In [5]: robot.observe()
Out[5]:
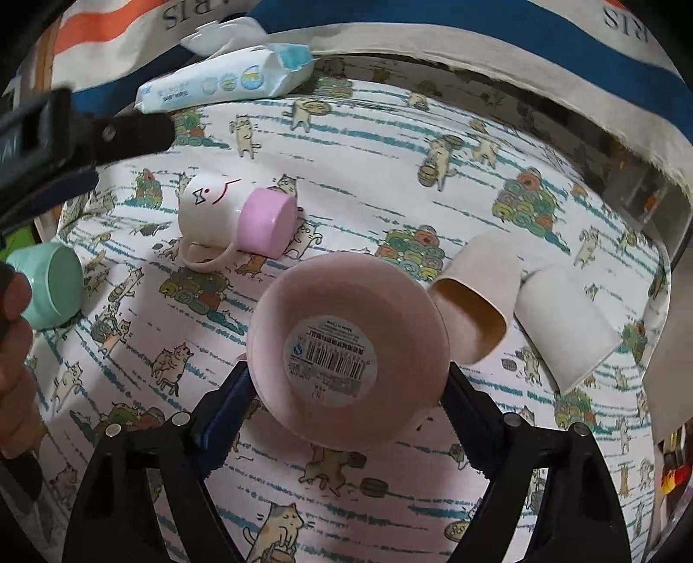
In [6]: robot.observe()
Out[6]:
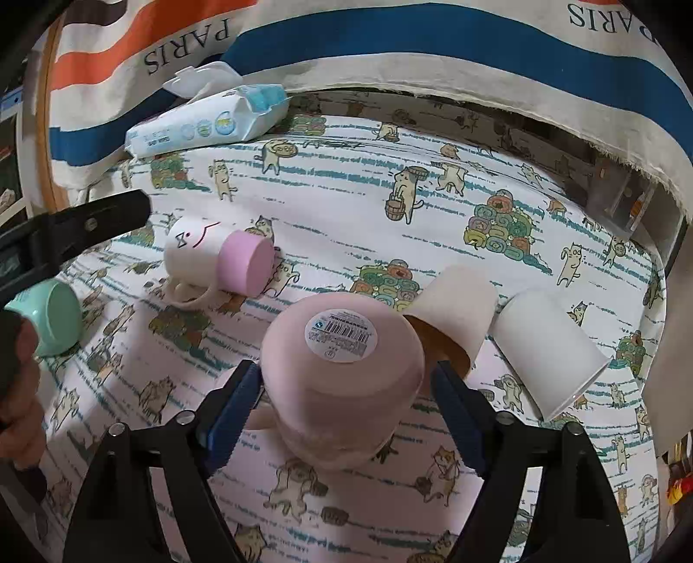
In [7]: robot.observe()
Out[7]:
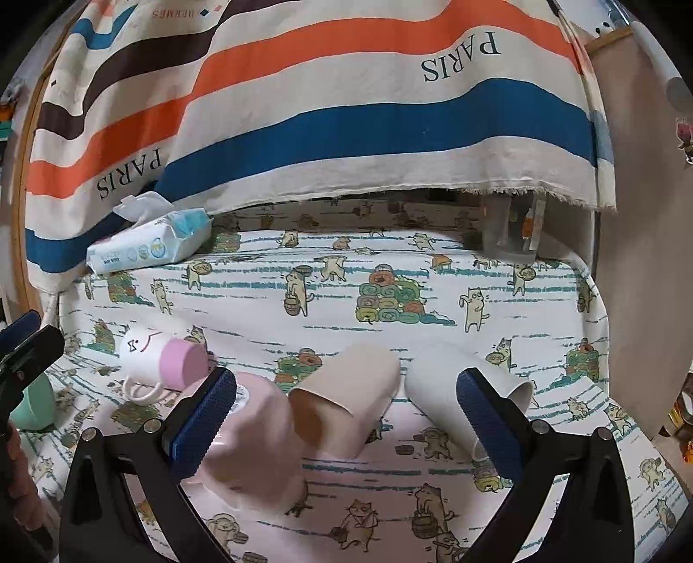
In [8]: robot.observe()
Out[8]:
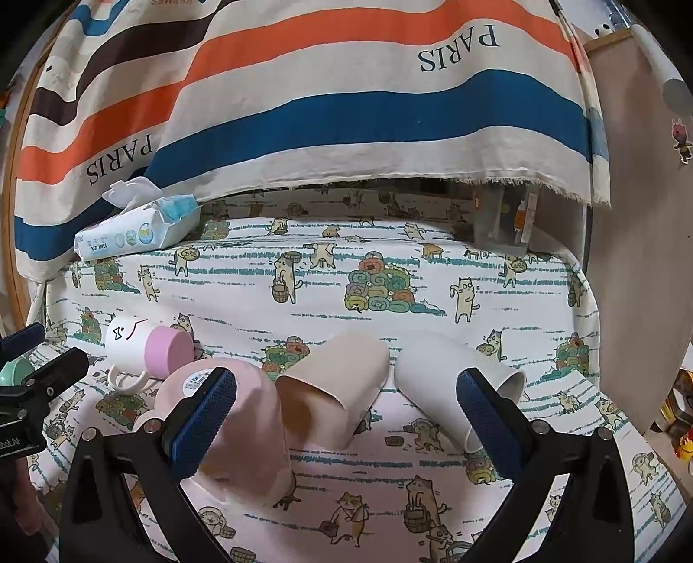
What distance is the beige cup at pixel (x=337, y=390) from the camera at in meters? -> About 0.183 meters
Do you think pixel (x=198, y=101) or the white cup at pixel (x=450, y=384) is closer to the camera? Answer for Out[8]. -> The white cup at pixel (x=450, y=384)
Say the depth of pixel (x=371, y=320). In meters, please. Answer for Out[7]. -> About 0.286 meters
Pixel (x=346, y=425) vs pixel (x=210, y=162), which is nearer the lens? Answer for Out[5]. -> Pixel (x=346, y=425)
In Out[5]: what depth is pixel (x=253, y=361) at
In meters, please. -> About 0.096 meters
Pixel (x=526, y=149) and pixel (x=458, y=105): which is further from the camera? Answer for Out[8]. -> Pixel (x=458, y=105)
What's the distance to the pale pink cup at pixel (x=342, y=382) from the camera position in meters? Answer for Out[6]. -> About 0.105 meters
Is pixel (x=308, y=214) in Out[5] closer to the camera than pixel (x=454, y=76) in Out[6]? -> No
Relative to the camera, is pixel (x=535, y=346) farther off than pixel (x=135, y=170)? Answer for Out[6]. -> No
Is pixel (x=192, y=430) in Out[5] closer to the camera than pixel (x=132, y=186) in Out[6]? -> Yes
